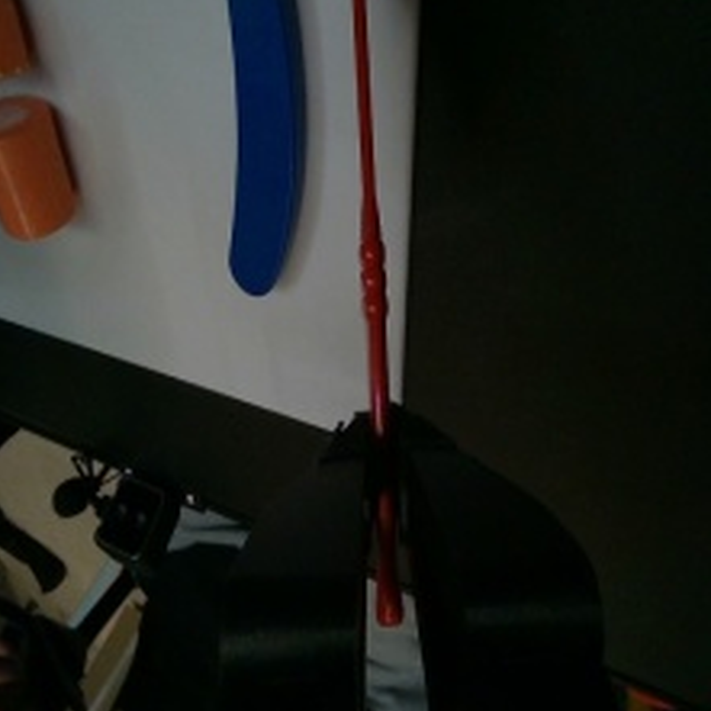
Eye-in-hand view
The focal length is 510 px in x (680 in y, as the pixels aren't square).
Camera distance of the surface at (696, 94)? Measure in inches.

5.5

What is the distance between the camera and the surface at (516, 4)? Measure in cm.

14.8

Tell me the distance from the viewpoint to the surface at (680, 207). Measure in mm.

155

